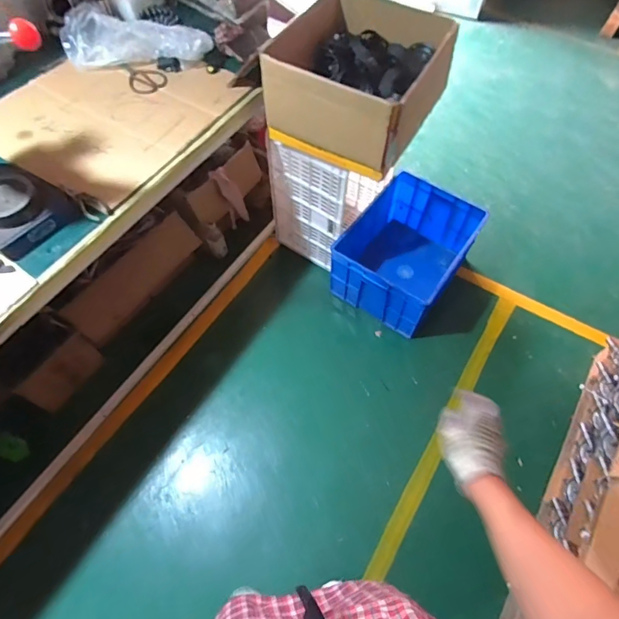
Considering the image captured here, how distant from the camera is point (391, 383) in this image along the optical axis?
4.946 feet

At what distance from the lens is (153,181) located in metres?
1.093

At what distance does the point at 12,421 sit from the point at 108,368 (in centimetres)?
37.1

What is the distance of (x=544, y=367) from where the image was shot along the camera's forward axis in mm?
1541

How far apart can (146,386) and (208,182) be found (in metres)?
0.814

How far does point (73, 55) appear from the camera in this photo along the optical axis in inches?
52.16

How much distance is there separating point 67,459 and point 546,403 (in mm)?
1653

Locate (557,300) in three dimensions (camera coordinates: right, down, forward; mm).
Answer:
(1092, -37, 1735)

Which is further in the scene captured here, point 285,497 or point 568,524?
point 285,497

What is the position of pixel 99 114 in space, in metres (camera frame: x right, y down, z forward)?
(-0.577, -0.533, 1.217)

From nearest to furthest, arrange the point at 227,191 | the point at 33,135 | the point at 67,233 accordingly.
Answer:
the point at 67,233 < the point at 33,135 < the point at 227,191

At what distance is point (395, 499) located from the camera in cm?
130.2

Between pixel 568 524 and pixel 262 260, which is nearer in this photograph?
pixel 568 524

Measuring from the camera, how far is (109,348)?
1.616 m

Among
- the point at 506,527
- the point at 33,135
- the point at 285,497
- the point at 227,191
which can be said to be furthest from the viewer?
the point at 227,191

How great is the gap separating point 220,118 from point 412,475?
1237mm

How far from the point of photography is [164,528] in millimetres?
1304

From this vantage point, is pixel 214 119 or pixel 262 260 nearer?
pixel 214 119

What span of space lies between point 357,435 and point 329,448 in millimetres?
110

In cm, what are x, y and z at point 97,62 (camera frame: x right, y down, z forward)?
(-62.1, -72.4, 131.1)

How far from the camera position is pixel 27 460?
1375 mm

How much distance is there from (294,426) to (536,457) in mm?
851

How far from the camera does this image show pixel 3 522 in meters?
1.248
